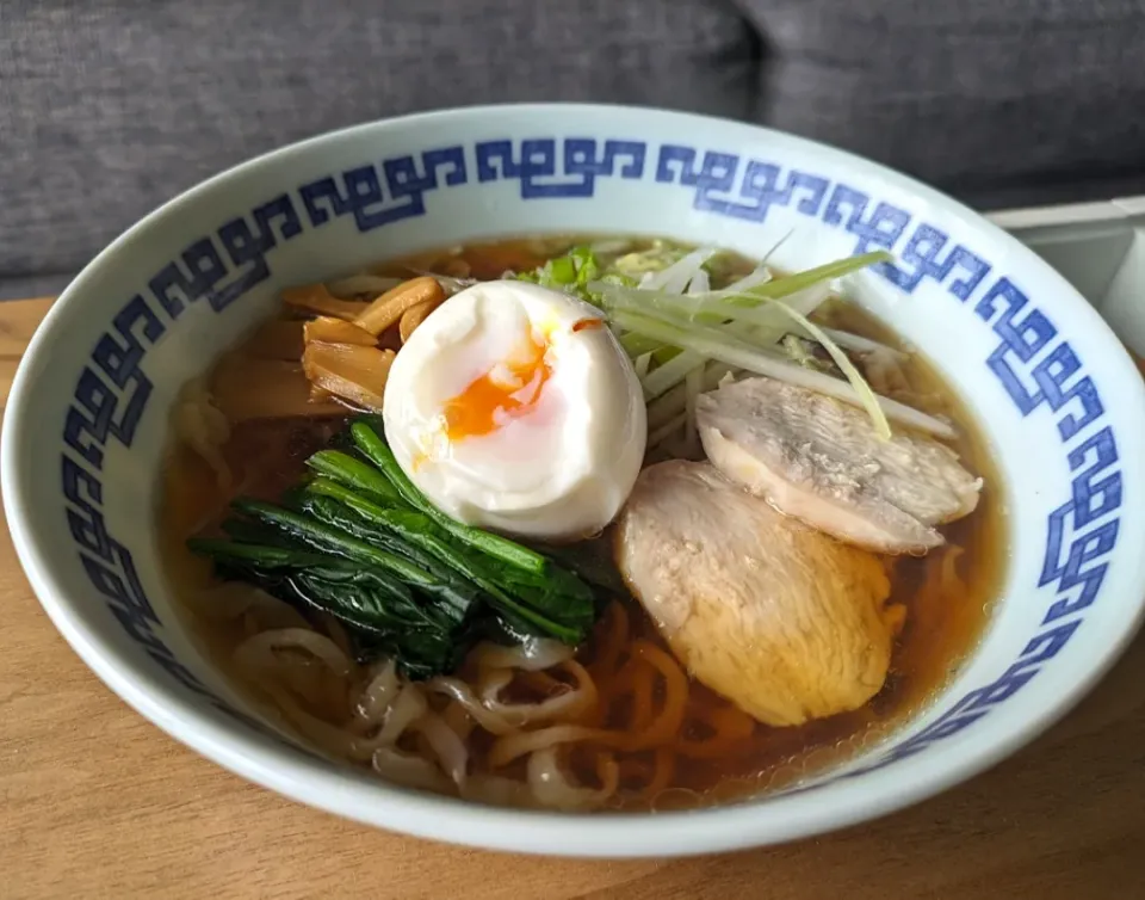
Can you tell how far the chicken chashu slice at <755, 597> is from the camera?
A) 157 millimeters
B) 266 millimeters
B) 266 millimeters
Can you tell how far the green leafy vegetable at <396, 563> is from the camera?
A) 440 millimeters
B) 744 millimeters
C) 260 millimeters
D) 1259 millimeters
C) 260 millimeters
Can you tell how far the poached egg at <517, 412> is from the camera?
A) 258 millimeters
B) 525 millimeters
A) 258 millimeters
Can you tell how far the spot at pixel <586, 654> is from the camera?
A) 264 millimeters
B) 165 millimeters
A) 264 millimeters
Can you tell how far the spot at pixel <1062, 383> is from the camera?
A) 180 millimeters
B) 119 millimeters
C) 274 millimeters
C) 274 millimeters
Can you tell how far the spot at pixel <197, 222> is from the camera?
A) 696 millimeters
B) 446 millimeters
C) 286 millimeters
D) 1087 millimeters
C) 286 millimeters
